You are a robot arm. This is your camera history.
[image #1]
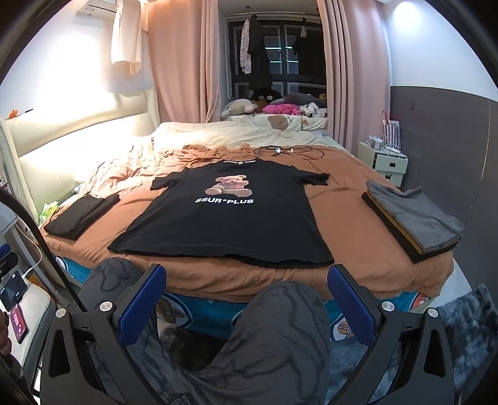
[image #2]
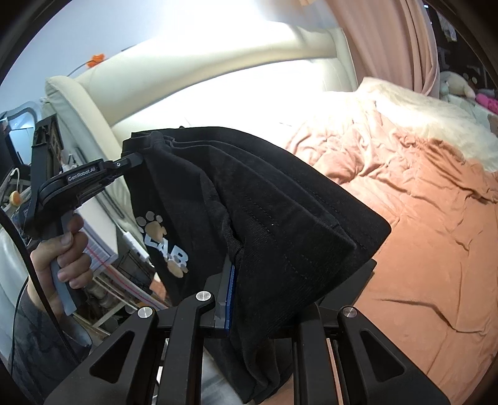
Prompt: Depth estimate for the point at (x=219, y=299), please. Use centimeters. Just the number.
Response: 8.0

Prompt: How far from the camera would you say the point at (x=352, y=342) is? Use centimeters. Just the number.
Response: 5.1

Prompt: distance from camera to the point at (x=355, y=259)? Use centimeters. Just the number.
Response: 7.7

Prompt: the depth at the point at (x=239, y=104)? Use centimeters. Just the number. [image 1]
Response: 177.5

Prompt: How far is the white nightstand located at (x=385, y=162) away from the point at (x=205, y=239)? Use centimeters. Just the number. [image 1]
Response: 161.1

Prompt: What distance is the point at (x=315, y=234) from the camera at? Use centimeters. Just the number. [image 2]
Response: 7.7

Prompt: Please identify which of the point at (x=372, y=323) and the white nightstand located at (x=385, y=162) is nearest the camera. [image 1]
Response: point at (x=372, y=323)

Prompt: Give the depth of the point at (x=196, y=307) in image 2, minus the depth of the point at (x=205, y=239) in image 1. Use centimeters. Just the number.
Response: -35.7

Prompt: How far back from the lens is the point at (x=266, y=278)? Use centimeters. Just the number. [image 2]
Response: 8.3

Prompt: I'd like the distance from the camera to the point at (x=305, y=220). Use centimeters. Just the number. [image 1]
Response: 48.0

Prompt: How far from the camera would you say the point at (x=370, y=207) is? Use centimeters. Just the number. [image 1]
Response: 52.6

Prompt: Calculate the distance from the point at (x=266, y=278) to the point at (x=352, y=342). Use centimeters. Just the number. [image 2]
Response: 4.7

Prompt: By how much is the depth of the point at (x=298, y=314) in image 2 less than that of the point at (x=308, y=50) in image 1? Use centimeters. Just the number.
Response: 193.9

